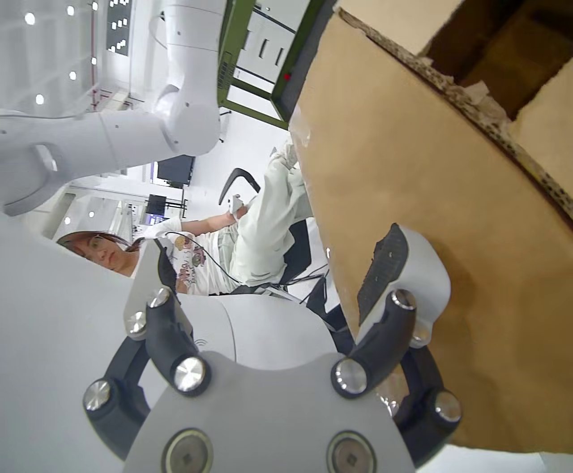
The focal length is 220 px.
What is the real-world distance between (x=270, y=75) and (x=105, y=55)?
616.5cm

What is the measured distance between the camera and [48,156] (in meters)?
0.283

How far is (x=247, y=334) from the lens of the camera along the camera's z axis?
25.9 cm

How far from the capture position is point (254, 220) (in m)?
0.546

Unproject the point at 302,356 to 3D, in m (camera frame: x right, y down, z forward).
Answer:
(0.031, 0.166, 0.268)

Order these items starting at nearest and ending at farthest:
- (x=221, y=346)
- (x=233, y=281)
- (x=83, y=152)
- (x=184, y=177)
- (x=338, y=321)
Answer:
1. (x=221, y=346)
2. (x=83, y=152)
3. (x=338, y=321)
4. (x=233, y=281)
5. (x=184, y=177)

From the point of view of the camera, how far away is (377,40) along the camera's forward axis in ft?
0.459

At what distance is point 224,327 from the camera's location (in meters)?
0.255

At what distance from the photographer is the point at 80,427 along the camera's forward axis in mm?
138

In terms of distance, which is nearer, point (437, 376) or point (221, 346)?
point (437, 376)

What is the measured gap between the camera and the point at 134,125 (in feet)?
1.097

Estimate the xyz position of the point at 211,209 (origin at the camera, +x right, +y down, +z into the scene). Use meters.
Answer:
(-1.212, -0.309, 3.896)

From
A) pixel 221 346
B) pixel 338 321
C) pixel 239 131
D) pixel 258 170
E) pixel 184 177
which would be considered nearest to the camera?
pixel 221 346

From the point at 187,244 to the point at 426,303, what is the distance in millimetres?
877

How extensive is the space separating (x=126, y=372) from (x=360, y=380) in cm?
7.3

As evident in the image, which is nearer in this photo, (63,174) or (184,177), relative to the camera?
(63,174)

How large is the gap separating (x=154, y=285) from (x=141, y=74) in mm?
7156

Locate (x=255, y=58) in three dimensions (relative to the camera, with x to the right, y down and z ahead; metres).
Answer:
(-0.152, -1.182, 1.451)

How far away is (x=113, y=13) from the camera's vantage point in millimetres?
4282

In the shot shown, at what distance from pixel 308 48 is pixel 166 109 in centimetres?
80.1

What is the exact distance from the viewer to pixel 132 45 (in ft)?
15.282

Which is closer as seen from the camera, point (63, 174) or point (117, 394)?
point (117, 394)

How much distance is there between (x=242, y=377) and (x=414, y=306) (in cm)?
5.9
